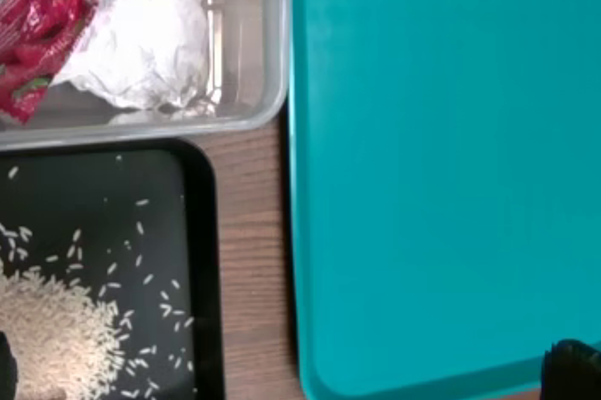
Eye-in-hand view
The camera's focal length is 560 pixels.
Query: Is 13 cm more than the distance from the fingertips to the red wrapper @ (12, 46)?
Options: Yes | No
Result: No
